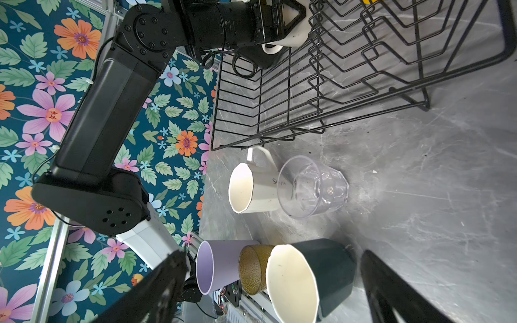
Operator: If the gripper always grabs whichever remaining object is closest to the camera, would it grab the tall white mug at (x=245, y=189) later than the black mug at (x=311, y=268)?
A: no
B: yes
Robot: B
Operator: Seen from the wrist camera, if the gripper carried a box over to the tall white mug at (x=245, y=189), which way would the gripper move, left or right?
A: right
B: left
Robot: B
